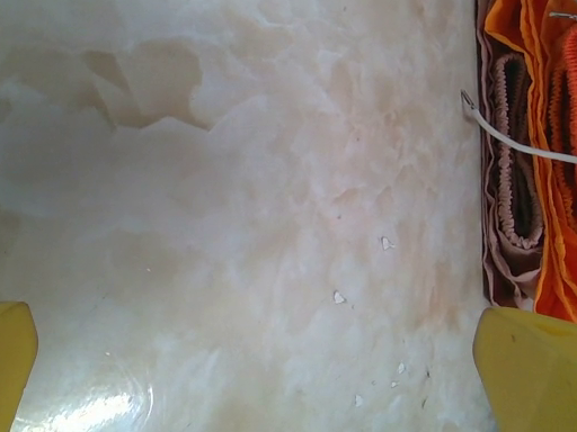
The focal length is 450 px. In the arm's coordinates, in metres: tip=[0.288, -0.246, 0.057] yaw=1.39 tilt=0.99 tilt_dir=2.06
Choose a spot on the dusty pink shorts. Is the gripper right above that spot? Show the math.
Dusty pink shorts: at (512, 174)
Where the gripper would land: (132, 298)
Gap right in the image ≈ 0.327 m
Gap up in the image ≈ 0.053 m
Image right, in the arm's axes = (cos(yaw), sin(yaw)) = (cos(1.39), sin(1.39)) = (0.180, 0.984)
Image up, in the arm's axes = (-sin(yaw), cos(yaw)) = (-0.984, 0.180)
Move = gap right · image right + gap up · image up = 0.327 · (0.180, 0.984) + 0.053 · (-0.984, 0.180) = (0.007, 0.331) m
New position = tip + move = (0.288, -0.246) + (0.007, 0.331) = (0.295, 0.085) m
Length of the move = √(0.007² + 0.331²) = 0.331 m
Lined up (within 0.02 m)? 0.331 ≥ 0.02, so no
